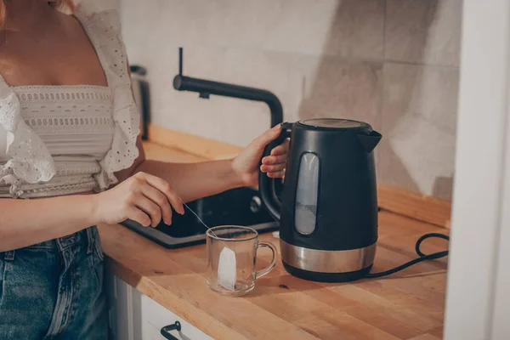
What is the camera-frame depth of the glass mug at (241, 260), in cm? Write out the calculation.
Edges: (206, 259), (277, 259)
Real size across the view ≈ 11.5 cm
Apparent size = 277 − 206 = 71 px
Focal length ≈ 660 px
Distance = focal length × real size ÷ apparent size = 660 × 11.5 ÷ 71 = 106.9 cm
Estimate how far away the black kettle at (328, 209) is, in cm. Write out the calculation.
Edges: (323, 117), (322, 282)
Real size across the view ≈ 27.0 cm
Apparent size = √((323 − 322)² + (282 − 117)²) = 165 px
Distance = focal length × real size ÷ apparent size = 660 × 27.0 ÷ 165 = 108.0 cm
